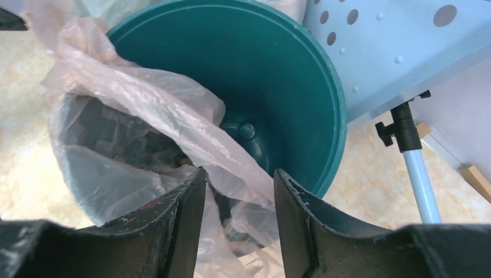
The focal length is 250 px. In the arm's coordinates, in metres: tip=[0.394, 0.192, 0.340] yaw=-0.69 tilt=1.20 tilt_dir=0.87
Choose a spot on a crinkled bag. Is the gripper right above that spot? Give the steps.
Crinkled bag: at (135, 131)
Spot straight below the gripper: (238, 178)
Error right in the picture ≈ -0.119 m
Error up in the picture ≈ 0.074 m
Picture right, in the arm's axes = (cos(yaw), sin(yaw)) = (cos(-0.69), sin(-0.69)) = (0.771, -0.637)
Picture up, in the arm's axes = (-sin(yaw), cos(yaw)) = (0.637, 0.771)
Move = error right × picture right + error up × picture up = -0.119 × (0.771, -0.637) + 0.074 × (0.637, 0.771) = (-0.045, 0.133) m
Goal = tip + move = (0.394, 0.192) + (-0.045, 0.133) = (0.349, 0.325) m
Distance to move = √((-0.045)² + 0.133²) = 0.140 m
Lined up (within 0.02 m)? 0.140 ≥ 0.02, so no
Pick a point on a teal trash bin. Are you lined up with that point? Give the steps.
Teal trash bin: at (229, 43)
Spot straight below the gripper: (238, 178)
Error right in the picture ≈ -0.012 m
Error up in the picture ≈ 0.177 m
Picture right, in the arm's axes = (cos(yaw), sin(yaw)) = (cos(-0.69), sin(-0.69)) = (0.771, -0.637)
Picture up, in the arm's axes = (-sin(yaw), cos(yaw)) = (0.637, 0.771)
Move = error right × picture right + error up × picture up = -0.012 × (0.771, -0.637) + 0.177 × (0.637, 0.771) = (0.103, 0.144) m
Goal = tip + move = (0.394, 0.192) + (0.103, 0.144) = (0.497, 0.336) m
Distance to move = √(0.103² + 0.144²) = 0.177 m
Lined up (within 0.02 m)? 0.177 ≥ 0.02, so no
